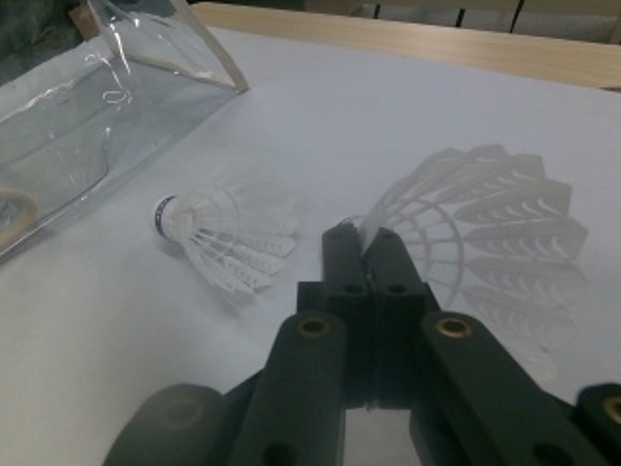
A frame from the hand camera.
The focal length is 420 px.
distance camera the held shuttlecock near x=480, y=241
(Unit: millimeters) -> 140 millimeters
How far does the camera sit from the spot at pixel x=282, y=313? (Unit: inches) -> 7.7 inches
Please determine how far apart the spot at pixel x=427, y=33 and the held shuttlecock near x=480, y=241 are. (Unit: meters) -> 0.321 meters
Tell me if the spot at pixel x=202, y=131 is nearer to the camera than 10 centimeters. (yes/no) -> no
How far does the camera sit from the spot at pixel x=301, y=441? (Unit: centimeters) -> 5.0 centimeters
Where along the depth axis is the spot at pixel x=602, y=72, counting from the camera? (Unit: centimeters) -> 30.5 centimeters
